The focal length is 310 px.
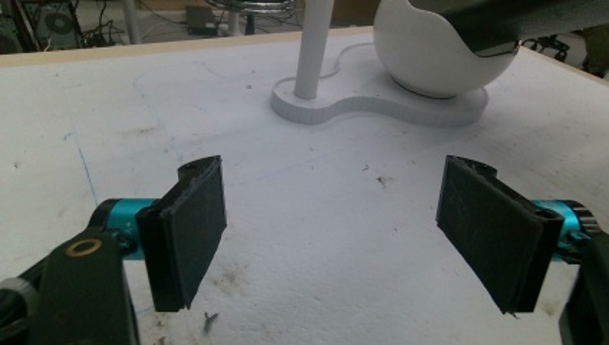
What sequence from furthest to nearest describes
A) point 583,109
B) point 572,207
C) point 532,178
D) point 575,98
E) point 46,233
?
point 575,98, point 583,109, point 532,178, point 46,233, point 572,207

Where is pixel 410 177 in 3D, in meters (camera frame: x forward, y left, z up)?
(0.237, -0.080, -0.004)

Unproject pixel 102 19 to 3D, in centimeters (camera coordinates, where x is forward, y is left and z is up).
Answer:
(184.7, 120.8, 91.6)

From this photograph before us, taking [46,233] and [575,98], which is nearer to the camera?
[46,233]

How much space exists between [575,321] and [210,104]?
0.859 ft

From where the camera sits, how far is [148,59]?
0.31 metres

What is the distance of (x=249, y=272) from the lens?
0.16 metres

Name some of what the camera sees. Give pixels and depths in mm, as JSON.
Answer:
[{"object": "white stand", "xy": [374, 108], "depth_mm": 301}]

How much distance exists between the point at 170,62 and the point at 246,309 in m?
0.27

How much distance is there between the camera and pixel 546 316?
0.17 m

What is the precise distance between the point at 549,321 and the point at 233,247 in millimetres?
173

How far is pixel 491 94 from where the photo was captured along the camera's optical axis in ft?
1.27

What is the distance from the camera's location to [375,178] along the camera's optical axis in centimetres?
23.0

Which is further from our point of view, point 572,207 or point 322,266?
point 322,266

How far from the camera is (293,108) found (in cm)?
26.4

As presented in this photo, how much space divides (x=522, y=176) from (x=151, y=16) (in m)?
2.31

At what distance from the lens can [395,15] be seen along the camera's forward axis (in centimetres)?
27.3

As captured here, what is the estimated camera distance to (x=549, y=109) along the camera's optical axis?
0.38 meters
